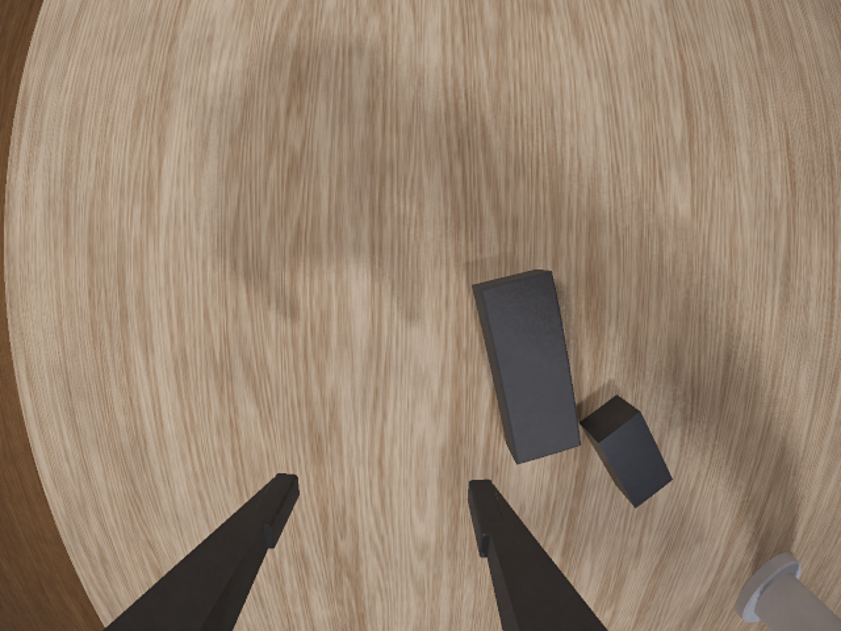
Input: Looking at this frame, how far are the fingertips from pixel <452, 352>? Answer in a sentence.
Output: Pixel <452, 352> lies roughly 12.3 cm from the fingertips.
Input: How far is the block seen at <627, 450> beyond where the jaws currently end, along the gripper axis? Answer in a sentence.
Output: Along where the gripper points, the separation between its tips and the block seen at <627, 450> is 8.4 cm.
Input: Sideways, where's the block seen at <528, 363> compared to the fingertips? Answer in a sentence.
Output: The lateral shift required before the jaws line up with the block seen at <528, 363> is 7.1 cm to the right.
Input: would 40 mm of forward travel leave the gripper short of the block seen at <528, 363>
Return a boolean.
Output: True
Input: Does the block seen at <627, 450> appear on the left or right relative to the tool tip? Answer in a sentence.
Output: In the photo, the block seen at <627, 450> is found to the right of the gripper.
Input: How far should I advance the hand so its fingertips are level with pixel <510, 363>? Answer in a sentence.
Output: The fingertips would draw level with pixel <510, 363> after a forward move of 8.4 cm.
